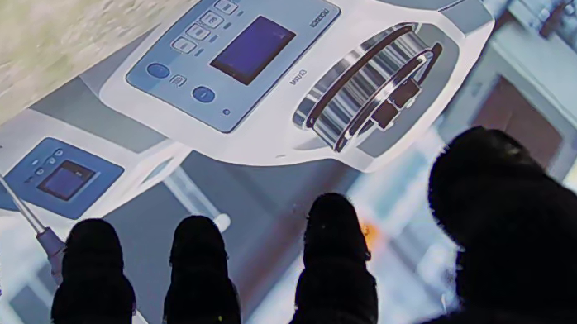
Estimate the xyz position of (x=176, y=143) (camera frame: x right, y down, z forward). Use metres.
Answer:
(-0.147, -0.024, 0.579)

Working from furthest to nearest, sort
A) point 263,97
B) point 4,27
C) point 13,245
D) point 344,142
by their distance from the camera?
1. point 344,142
2. point 263,97
3. point 13,245
4. point 4,27

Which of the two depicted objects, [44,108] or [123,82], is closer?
[44,108]

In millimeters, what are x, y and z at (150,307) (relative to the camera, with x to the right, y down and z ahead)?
(-158, 165, 511)

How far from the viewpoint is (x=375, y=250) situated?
2.230ft

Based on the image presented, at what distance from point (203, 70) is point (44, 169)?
0.842 ft

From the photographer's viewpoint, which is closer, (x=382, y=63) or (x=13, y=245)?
(x=13, y=245)

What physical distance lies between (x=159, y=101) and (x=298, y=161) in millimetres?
216

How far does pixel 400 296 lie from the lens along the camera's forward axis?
67.9cm

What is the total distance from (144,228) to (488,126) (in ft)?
2.091

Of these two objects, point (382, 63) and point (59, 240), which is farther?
point (382, 63)

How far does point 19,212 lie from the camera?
0.473 metres

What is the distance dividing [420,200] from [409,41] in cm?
29.2

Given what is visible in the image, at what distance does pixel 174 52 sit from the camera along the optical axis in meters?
0.612

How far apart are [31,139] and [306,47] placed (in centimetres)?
43.8

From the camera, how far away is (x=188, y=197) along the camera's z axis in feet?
1.864

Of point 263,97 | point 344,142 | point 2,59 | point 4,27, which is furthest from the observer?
point 344,142

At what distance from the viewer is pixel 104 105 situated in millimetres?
546

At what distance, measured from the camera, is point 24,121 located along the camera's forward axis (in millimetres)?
495

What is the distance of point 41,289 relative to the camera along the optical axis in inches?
18.37

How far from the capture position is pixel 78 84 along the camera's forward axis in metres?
0.535

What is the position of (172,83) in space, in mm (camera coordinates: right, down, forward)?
(-159, -108, 598)

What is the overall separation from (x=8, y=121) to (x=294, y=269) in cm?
40.3
